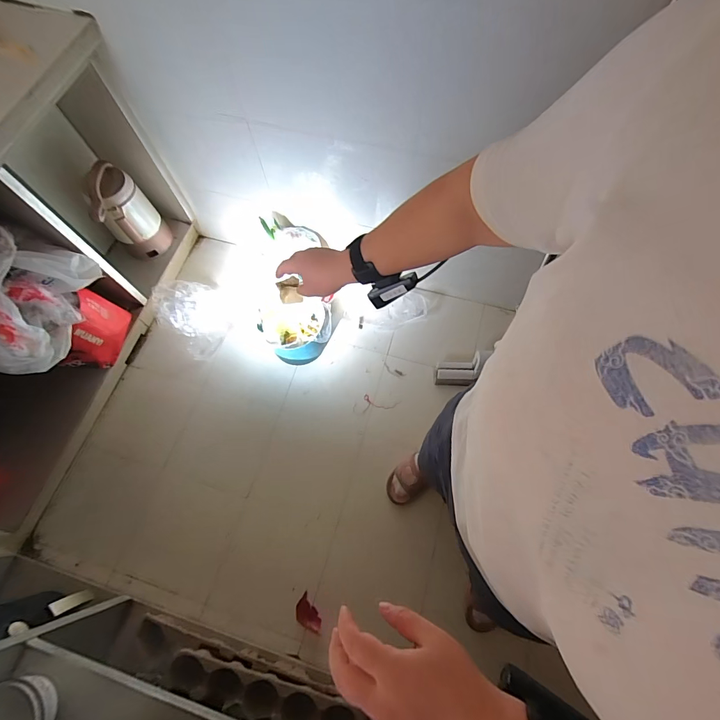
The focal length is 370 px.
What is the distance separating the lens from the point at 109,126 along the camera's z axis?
1.041 metres

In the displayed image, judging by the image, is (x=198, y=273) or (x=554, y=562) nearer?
(x=554, y=562)

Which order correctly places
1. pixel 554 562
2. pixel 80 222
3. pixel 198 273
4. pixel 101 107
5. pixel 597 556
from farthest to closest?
pixel 198 273 → pixel 80 222 → pixel 101 107 → pixel 554 562 → pixel 597 556

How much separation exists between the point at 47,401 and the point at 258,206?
955 millimetres

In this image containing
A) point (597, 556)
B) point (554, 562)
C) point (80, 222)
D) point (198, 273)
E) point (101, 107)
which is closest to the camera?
point (597, 556)

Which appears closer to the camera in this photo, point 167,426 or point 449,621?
point 449,621

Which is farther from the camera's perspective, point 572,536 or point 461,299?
point 461,299

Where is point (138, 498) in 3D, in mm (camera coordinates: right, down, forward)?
(-694, 433, 1164)

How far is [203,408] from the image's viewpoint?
1252 mm

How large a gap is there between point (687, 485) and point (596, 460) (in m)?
0.037

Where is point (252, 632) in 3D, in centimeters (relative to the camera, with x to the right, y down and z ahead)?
(-30.5, 77.2, 105.2)

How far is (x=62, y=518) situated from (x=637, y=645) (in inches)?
57.27

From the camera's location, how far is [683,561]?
0.159 meters

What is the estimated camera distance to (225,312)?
1.436m

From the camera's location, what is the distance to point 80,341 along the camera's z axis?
1064mm

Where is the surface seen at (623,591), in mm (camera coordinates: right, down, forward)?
(128, 112, 180)

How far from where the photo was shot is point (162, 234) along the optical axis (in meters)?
1.345

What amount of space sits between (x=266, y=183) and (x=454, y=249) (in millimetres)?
1119

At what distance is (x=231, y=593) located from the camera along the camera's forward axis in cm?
109.5

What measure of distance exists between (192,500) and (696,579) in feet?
4.150

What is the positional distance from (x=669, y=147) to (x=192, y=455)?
1307mm

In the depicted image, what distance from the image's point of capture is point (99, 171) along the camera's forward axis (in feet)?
3.678

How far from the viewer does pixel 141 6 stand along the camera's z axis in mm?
778
